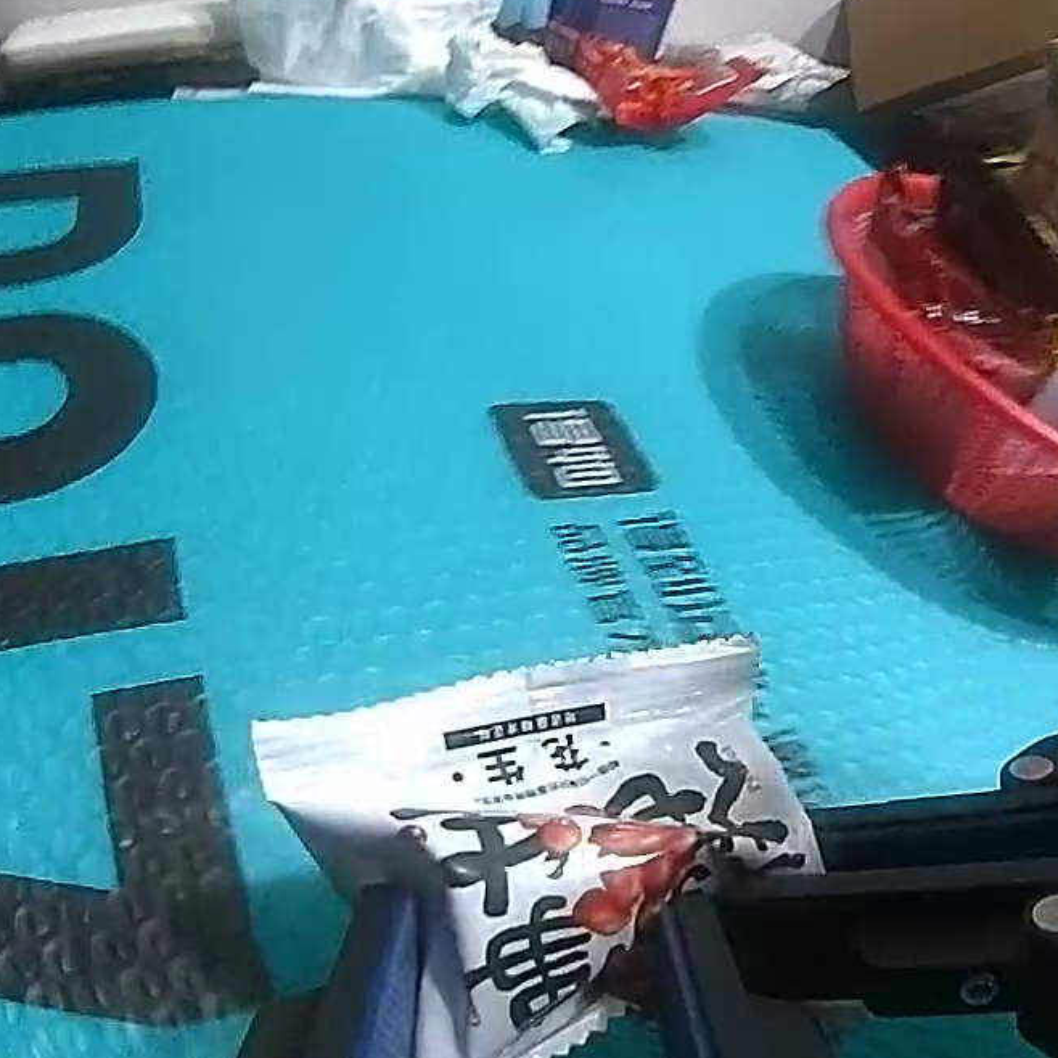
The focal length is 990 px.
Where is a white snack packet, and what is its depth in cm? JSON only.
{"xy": [552, 799], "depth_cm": 13.0}
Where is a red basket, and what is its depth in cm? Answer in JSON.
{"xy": [991, 459], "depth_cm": 25.2}
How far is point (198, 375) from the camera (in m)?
0.25
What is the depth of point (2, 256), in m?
0.27
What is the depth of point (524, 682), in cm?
13.9
